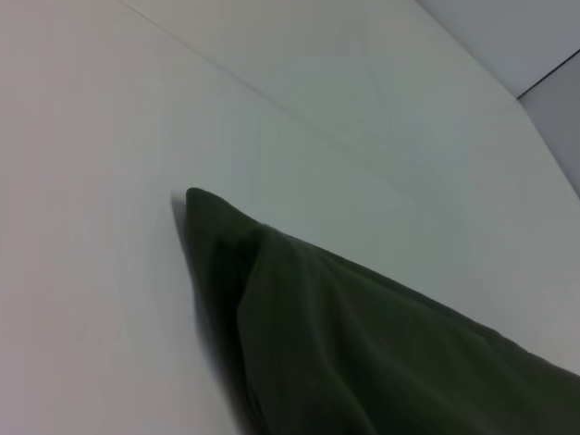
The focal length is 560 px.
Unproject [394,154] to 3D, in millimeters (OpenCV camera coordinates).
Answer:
(82, -50, 447)

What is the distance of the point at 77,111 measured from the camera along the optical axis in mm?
218

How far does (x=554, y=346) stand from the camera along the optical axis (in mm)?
445

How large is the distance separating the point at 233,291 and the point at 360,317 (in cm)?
8.0

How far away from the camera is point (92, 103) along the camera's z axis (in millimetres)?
227

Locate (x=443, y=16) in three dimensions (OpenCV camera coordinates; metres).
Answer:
(0.255, -0.335, 0.953)

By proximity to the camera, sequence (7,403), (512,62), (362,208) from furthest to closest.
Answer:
(512,62), (362,208), (7,403)

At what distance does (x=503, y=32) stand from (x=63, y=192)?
0.972m

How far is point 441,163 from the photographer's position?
522 mm

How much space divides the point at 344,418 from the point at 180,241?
0.300ft

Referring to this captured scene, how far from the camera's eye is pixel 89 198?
0.196m

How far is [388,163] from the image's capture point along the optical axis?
424 mm

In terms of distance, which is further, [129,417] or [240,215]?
[240,215]

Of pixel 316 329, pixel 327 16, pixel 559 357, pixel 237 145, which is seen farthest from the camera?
pixel 327 16

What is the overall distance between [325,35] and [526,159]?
45.8 cm

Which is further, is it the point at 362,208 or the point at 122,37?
the point at 362,208

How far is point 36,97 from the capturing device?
207mm

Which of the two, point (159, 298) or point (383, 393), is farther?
point (383, 393)

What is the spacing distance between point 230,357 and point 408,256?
0.184 metres

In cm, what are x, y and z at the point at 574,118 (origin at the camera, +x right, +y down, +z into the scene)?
(50.3, -17.6, 101.3)

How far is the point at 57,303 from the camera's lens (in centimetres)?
16.5

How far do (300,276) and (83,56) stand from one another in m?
0.131

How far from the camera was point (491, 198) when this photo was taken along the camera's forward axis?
0.572 metres
